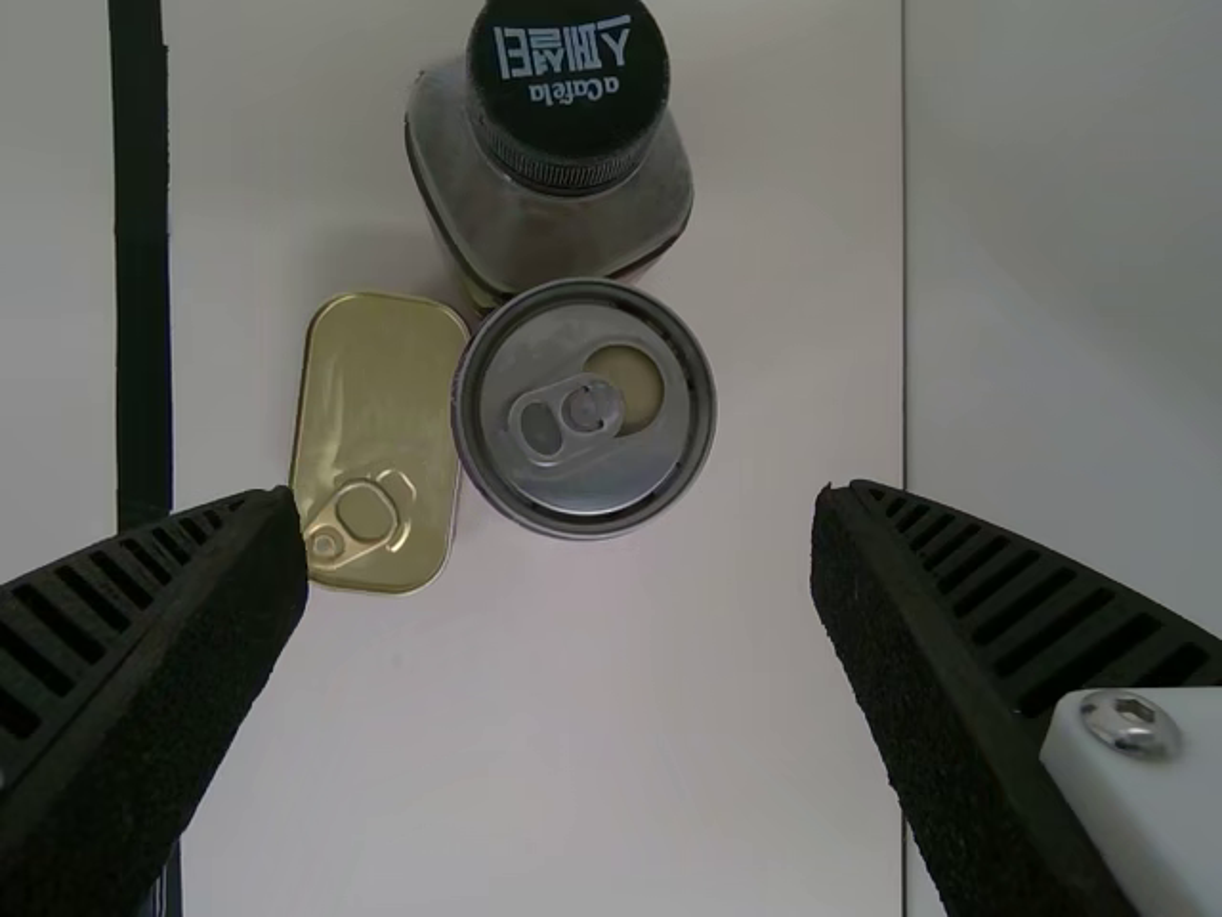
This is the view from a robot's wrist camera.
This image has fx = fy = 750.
Prompt: Looking at the can, how wide is it?
Response: I'd estimate 5.5cm.

